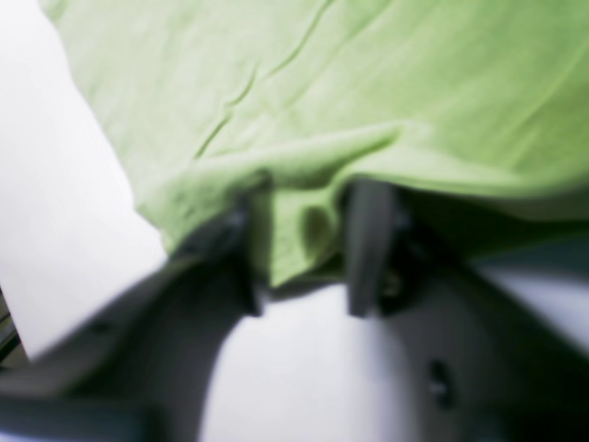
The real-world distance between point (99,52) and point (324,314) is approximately 21.8cm.
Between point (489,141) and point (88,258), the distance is 26.8cm.
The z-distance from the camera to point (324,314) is 15.1cm.
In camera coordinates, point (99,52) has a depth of 22.3cm.
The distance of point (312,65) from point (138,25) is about 12.6cm.
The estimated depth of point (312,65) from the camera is 14.1cm.
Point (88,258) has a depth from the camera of 25.5cm.
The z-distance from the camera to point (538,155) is 9.9cm.
